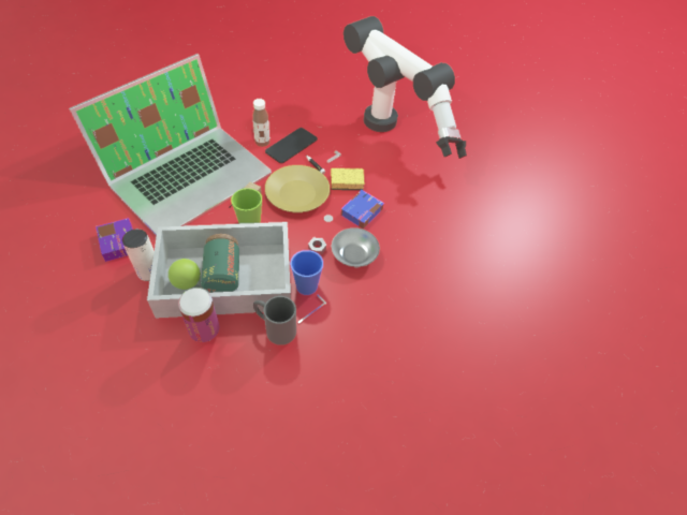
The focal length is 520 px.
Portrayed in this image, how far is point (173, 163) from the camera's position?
1413 mm

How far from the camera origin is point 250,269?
123.2cm

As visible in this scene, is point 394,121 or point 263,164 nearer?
point 263,164

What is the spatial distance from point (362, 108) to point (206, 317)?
0.894 meters

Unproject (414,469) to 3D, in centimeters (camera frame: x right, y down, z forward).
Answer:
(13.6, 40.5, 98.4)

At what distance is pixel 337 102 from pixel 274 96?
0.202 m

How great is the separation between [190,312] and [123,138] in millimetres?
577

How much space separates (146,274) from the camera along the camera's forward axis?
1173 mm

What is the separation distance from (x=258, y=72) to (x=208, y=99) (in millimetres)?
326

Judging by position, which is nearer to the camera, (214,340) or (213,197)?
(214,340)

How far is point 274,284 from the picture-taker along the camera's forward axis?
1210 mm

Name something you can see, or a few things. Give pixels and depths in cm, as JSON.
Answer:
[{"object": "plate", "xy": [297, 188], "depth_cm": 139.8}, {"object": "cup", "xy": [247, 202], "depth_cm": 128.9}, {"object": "bowl", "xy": [355, 247], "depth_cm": 129.0}, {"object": "sponge", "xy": [347, 179], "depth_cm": 139.5}]

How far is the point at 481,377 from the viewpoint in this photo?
1106 millimetres

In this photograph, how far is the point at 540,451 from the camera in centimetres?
101.9

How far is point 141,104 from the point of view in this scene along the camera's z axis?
4.314 ft

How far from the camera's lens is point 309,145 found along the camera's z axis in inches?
59.22

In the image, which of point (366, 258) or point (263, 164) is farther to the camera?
point (263, 164)

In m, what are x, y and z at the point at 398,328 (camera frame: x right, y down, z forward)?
(0.125, 0.161, 1.164)
